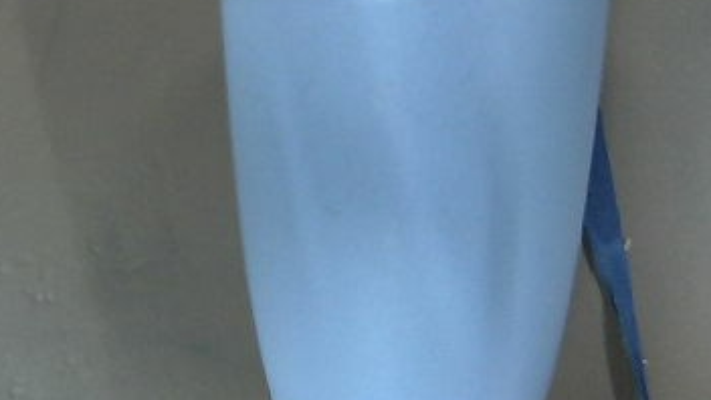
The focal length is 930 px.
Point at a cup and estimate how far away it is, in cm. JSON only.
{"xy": [413, 118], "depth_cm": 16.7}
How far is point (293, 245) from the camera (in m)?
0.182
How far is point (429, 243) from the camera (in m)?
0.172
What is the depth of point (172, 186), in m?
0.233
